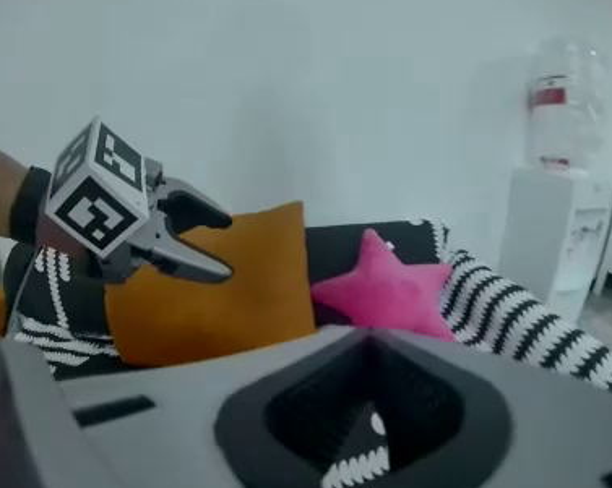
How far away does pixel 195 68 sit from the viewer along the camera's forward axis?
596mm

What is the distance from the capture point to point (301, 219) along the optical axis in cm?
62.8

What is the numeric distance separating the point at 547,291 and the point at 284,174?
94.0cm

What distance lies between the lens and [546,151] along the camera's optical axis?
527mm

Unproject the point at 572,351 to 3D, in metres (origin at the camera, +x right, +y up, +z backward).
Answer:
(0.466, -0.227, -0.270)

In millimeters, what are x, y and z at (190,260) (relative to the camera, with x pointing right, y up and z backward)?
(-121, -18, -261)

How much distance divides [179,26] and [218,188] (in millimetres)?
501

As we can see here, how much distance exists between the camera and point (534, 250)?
0.611 m

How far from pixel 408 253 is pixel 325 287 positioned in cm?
27.0

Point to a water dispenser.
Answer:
(559, 124)

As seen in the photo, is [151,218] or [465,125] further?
[465,125]

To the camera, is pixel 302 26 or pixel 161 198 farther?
pixel 302 26

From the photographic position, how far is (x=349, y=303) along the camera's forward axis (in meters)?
0.584

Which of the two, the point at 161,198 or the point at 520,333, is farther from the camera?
the point at 520,333

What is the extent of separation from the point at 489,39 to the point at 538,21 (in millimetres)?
344

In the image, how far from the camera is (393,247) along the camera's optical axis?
691 mm

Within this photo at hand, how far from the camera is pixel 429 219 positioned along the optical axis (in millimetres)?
742

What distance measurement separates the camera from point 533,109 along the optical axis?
540mm
